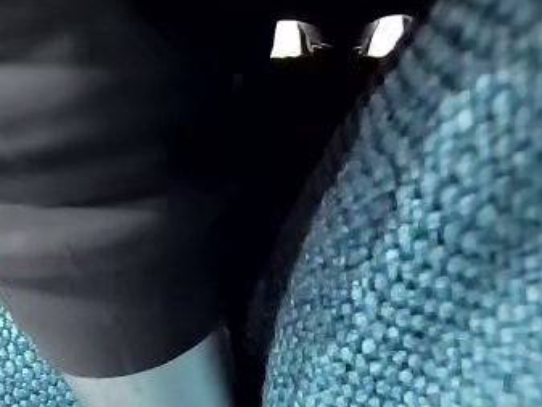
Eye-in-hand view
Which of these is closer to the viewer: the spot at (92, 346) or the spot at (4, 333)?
The spot at (92, 346)

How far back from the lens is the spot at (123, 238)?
5.2 centimeters

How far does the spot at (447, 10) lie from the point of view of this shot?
4.9 centimeters

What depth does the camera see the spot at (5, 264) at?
5.6 centimeters

